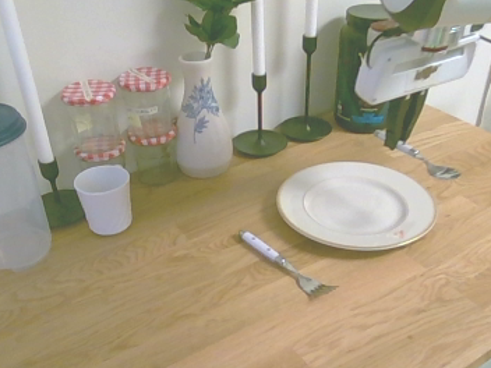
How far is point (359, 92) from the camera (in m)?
0.722
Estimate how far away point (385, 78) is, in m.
0.705
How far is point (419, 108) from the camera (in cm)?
79.4
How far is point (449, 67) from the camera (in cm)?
76.4
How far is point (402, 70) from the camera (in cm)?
71.7
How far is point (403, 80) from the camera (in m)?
0.726
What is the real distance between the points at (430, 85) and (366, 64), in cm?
12.8
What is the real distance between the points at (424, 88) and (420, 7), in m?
0.233
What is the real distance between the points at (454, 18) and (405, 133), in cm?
26.1
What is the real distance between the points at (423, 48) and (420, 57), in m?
0.018
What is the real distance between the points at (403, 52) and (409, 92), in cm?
7.1
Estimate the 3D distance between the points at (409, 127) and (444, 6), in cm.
27.9
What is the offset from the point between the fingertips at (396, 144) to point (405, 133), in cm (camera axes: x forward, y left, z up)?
-2.0, -0.7, 1.3
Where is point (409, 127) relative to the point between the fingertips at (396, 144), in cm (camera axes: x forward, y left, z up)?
-2.7, -1.1, 2.0
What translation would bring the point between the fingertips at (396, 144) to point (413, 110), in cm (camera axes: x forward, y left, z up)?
-4.6, -1.2, 4.1
